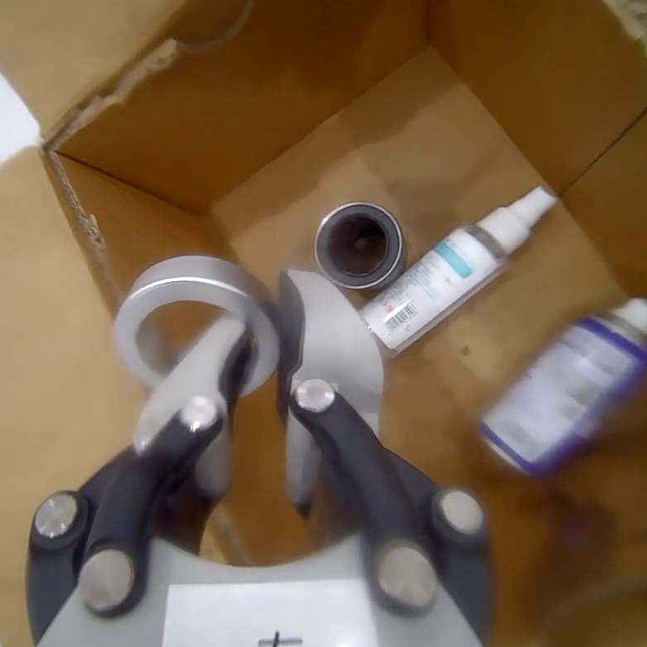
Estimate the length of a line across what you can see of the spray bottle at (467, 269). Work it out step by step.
Actual size ≈ 3.9 cm
Edge pixels: (443, 239), (482, 288)
Apparent size = sqrt((482 - 443)^2 + (288 - 239)^2) = 63 px
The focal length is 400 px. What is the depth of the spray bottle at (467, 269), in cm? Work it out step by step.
Distance from the camera = focal length * actual size / apparent size = 400 * 3.9 / 63 = 24.8 cm
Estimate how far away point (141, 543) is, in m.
0.068
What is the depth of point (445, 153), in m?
0.274
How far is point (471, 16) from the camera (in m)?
0.206
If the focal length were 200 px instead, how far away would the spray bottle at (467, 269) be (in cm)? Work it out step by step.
Distance from the camera = focal length * actual size / apparent size = 200 * 3.9 / 63 = 12.4 cm
